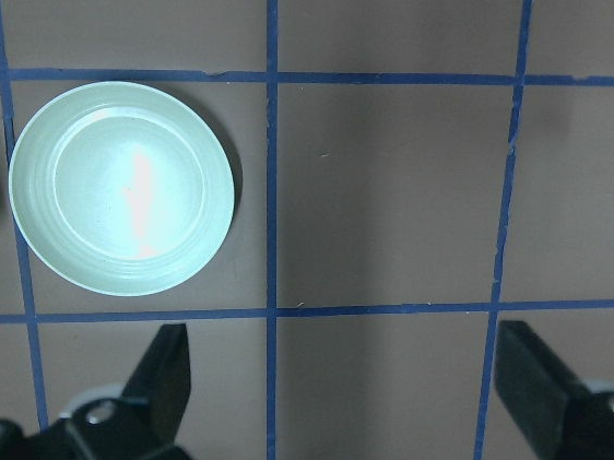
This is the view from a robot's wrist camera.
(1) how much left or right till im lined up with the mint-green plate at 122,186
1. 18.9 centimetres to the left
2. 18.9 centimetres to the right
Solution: 1. 18.9 centimetres to the left
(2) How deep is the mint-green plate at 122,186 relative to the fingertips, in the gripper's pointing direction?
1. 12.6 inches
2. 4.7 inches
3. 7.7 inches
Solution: 1. 12.6 inches
